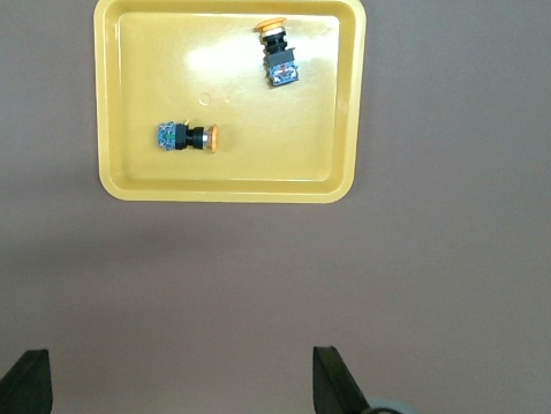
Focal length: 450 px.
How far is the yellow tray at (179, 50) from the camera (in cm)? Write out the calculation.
Real span ≈ 33.0 cm
Edges: (97, 93), (359, 97)
Apparent span = sqrt((359 - 97)^2 + (97 - 93)^2) = 262 px
Depth = focal length * real span / apparent span = 450 * 33.0 / 262 = 56.7 cm
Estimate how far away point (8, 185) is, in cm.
61.5
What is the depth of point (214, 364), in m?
0.664
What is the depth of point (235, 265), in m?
0.632
